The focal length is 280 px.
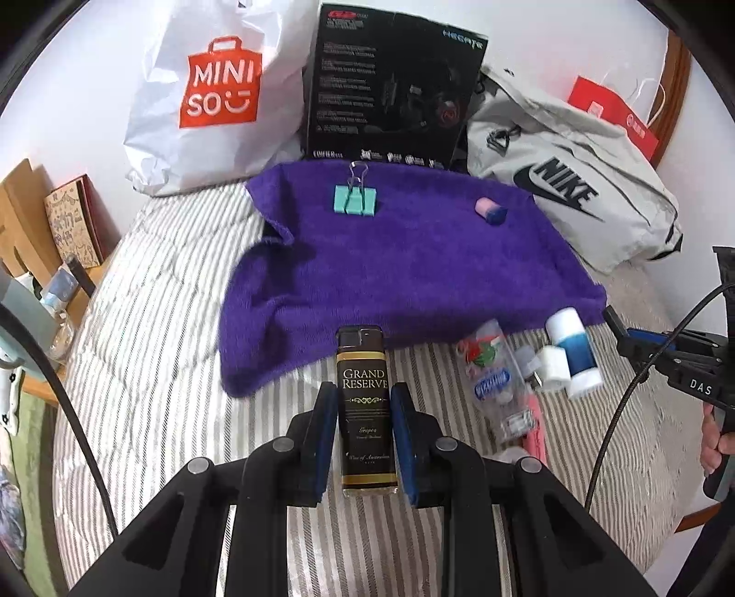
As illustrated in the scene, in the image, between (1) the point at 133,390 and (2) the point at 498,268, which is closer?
(1) the point at 133,390

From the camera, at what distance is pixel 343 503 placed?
0.455 ft

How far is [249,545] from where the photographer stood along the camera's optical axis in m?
0.040

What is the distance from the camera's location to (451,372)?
0.197 metres

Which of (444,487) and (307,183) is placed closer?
(444,487)

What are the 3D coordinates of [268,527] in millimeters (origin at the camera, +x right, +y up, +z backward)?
(-20, -44, -45)

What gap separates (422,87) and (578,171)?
237mm

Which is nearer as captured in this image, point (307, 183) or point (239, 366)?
point (239, 366)

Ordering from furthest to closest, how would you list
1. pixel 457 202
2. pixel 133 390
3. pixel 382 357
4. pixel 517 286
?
pixel 457 202 → pixel 517 286 → pixel 133 390 → pixel 382 357

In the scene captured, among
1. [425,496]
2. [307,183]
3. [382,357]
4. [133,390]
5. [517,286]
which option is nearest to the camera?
[425,496]

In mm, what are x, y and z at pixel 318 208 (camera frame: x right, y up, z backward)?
(-47, 116, -278)

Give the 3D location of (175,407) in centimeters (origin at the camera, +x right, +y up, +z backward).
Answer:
(-12.8, -6.0, -15.4)

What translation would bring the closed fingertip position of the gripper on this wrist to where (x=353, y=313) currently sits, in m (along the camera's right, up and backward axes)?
(-0.005, 0.038, -0.039)

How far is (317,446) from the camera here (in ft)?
0.255

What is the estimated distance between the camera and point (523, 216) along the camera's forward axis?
319mm

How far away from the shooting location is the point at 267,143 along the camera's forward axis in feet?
0.902

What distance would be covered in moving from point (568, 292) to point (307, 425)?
0.314 m

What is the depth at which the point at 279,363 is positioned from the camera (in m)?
0.177

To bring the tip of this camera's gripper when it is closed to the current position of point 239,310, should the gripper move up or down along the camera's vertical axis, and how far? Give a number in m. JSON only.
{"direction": "up", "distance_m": 0.039}

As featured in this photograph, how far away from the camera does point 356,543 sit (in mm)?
124

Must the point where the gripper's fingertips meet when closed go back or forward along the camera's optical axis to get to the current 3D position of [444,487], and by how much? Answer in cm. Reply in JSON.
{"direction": "back", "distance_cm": 6.7}

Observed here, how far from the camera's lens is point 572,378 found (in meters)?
0.183

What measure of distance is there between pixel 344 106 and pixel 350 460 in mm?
371

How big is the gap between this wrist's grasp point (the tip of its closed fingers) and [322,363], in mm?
65

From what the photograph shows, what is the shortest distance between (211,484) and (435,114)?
422mm

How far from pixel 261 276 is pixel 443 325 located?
0.415ft

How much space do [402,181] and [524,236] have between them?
17.2 centimetres
